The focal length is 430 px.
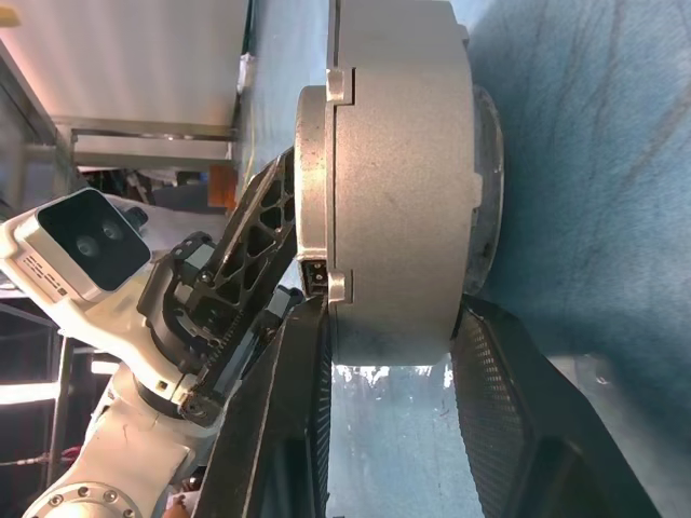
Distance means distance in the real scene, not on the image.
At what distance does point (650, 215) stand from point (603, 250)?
0.011 m

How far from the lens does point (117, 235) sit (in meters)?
0.173

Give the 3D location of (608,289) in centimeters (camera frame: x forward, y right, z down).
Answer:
(8.7, 5.5, 0.7)

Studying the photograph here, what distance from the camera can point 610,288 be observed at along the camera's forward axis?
3.42 inches

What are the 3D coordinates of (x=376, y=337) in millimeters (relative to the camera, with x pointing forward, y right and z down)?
(87, 7, 16)

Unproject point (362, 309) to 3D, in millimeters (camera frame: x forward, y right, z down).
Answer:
(83, 4, 10)

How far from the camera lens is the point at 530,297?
0.105 meters

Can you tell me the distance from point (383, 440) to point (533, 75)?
6.53 inches

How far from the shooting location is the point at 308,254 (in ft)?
0.283

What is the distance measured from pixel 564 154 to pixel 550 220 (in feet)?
0.049

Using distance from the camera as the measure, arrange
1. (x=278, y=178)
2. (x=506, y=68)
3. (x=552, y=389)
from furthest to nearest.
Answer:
(x=278, y=178), (x=506, y=68), (x=552, y=389)

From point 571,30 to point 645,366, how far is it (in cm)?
7.3

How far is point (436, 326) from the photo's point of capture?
8.5cm

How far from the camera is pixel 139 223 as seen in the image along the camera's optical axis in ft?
0.661

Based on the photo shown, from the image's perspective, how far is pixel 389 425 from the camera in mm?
195

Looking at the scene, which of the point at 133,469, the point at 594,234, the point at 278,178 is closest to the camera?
the point at 594,234

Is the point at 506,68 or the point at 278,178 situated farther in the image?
the point at 278,178

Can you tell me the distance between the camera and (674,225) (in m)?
0.076

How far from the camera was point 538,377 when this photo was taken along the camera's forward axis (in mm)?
66

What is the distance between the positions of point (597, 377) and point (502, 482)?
0.038 metres

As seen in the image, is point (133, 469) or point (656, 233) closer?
point (656, 233)

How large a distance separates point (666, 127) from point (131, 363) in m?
0.181

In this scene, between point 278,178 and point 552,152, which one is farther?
point 278,178
